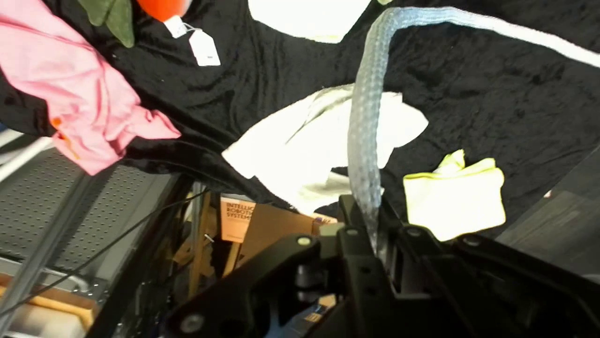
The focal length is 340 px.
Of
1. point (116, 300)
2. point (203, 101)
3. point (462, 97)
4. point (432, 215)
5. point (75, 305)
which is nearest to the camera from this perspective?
point (116, 300)

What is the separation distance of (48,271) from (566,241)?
7.584ft

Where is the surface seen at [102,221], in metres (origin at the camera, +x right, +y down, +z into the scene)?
(-0.686, 0.174, 1.189)

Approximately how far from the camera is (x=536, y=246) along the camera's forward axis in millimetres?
1901

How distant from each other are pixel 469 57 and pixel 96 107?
22.32 inches

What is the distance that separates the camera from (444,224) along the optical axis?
2.106 ft

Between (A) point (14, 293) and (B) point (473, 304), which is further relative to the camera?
(A) point (14, 293)

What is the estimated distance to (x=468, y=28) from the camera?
1.407 feet

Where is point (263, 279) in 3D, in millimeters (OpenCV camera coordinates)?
(-11, 31, 99)

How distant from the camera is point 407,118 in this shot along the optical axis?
1.655 ft

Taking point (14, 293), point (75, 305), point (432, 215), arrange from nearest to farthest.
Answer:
point (432, 215) → point (14, 293) → point (75, 305)

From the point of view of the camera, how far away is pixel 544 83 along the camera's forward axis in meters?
0.459

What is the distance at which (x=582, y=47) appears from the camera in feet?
1.387

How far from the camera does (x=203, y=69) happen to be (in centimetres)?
51.4

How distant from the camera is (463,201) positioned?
0.601 meters

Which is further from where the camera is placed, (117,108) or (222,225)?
(222,225)

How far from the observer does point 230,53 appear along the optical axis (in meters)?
0.489

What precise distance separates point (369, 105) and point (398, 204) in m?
0.518

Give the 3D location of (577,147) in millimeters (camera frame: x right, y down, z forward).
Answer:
(412, -35, 515)

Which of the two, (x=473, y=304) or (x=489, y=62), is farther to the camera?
(x=489, y=62)

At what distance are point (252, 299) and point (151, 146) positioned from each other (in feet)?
1.955

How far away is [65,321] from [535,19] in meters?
1.282

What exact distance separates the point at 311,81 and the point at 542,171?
0.397m
